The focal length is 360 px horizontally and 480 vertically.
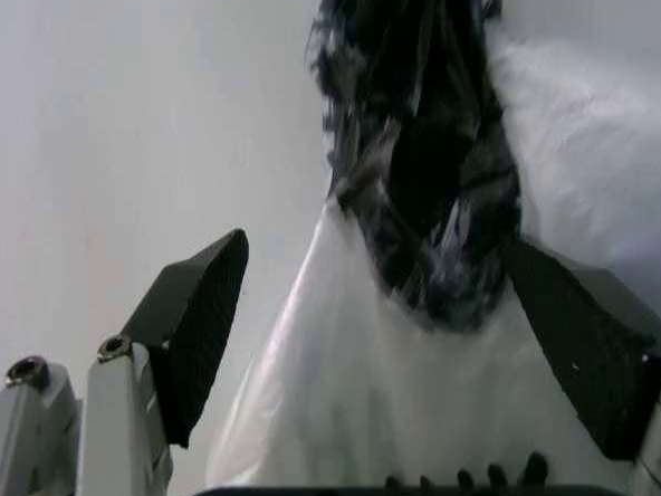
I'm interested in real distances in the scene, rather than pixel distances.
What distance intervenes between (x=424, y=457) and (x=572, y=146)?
0.339 ft

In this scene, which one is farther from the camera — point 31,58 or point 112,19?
point 31,58

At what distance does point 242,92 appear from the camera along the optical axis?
219 mm

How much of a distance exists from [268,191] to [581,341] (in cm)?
16.5

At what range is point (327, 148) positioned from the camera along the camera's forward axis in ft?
0.628

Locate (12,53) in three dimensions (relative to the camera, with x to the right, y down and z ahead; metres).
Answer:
(-0.314, -0.145, 0.358)

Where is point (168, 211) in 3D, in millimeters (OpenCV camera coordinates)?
(-116, -20, 260)

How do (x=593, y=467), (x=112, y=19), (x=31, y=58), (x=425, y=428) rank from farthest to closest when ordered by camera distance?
1. (x=31, y=58)
2. (x=112, y=19)
3. (x=425, y=428)
4. (x=593, y=467)

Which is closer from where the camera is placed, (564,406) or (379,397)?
(564,406)

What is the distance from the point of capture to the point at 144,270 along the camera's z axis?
0.278 metres

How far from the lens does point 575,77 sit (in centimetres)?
11.5

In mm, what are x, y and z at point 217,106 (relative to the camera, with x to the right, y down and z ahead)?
(-72, -67, 230)

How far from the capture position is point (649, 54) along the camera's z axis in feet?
0.401

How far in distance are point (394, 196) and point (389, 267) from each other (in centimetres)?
2.2

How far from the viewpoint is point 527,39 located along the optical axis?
0.141 metres

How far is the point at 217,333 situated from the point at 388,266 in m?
0.072

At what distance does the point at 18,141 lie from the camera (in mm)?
365

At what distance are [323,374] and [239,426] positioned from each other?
6.1cm

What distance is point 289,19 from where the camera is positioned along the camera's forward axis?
19.9 cm

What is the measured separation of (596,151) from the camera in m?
0.109

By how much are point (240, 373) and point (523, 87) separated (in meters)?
0.195

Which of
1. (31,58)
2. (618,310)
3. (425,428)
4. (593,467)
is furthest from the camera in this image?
(31,58)

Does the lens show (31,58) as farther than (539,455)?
Yes
